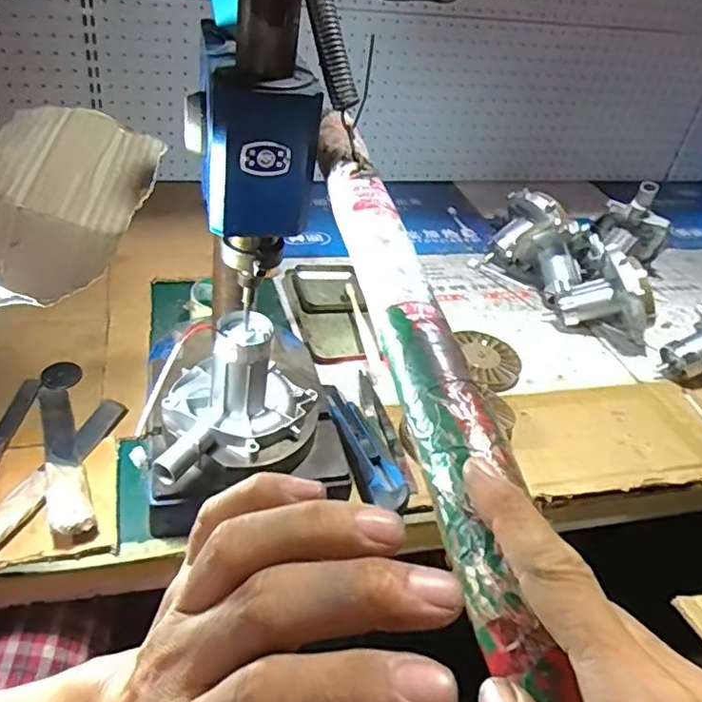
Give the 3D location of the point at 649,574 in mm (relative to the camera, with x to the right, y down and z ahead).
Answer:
(342, 256, 750)

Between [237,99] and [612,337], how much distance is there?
67.5 centimetres

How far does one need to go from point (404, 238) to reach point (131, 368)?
482 millimetres

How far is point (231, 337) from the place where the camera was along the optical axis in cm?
50.3

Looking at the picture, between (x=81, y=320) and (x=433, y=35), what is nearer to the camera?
(x=81, y=320)

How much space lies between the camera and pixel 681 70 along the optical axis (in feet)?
3.957

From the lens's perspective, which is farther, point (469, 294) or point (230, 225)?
point (469, 294)

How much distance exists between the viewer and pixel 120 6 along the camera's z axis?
91.3cm

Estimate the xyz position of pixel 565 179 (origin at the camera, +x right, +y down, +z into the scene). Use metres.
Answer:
(0.458, -0.376, 1.303)

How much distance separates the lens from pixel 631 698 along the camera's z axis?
167 millimetres

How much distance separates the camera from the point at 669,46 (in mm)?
1170

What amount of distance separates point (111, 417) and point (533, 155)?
1012 mm

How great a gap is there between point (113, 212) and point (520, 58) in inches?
39.62

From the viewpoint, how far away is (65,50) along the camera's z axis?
0.973m

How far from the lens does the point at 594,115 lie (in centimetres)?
122.9

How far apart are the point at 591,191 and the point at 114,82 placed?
3.360 feet

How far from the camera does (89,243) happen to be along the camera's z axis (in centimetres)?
32.6

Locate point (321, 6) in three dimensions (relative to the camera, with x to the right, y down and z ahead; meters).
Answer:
(-0.019, -0.221, 0.360)

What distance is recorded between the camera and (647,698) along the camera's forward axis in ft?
0.542

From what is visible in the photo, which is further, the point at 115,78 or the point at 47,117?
the point at 115,78

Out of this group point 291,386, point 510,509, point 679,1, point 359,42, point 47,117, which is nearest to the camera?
point 510,509

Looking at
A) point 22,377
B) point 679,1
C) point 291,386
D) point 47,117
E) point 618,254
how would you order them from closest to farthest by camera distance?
1. point 47,117
2. point 291,386
3. point 22,377
4. point 618,254
5. point 679,1

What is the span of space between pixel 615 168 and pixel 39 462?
1262mm
